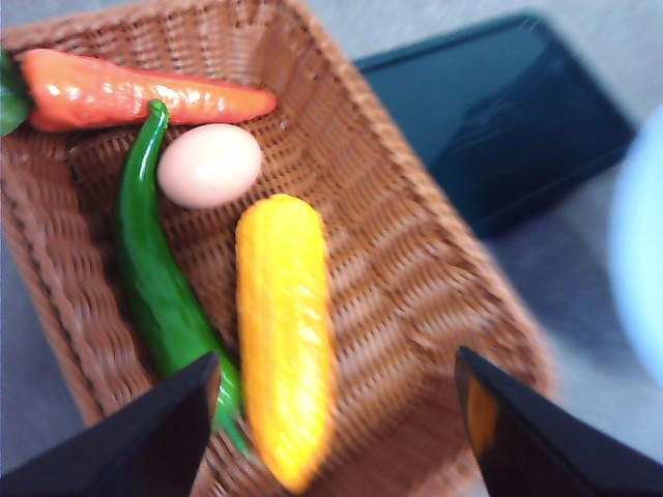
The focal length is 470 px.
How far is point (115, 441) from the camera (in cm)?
7.9
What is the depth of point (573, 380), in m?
0.310
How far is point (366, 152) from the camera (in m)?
0.283
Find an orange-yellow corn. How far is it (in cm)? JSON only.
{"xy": [284, 330], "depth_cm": 22.4}
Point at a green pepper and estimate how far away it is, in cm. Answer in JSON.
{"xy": [150, 270], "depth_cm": 23.1}
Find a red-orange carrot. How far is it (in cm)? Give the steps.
Pixel: (134, 92)
Edges: (29, 90), (264, 90)
Span in pixels = 264 − 29 = 235 px
Physical span ≈ 13.6 cm
Depth = focal length × physical span ÷ span in pixels = 470 × 13.6 ÷ 235 = 27.2 cm
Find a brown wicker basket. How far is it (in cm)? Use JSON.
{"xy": [413, 270], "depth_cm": 27.4}
